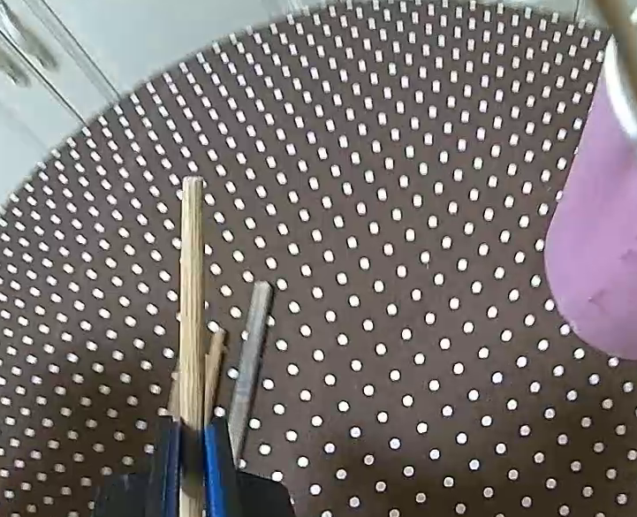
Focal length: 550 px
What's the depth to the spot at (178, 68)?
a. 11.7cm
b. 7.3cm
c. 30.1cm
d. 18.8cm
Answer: c.
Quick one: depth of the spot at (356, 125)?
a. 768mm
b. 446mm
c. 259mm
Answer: c.
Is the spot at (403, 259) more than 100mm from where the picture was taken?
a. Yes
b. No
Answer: a.
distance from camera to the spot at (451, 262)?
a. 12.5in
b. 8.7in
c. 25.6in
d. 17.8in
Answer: b.
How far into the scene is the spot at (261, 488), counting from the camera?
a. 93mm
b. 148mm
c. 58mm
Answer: a.
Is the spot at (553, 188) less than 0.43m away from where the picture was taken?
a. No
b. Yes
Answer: b.
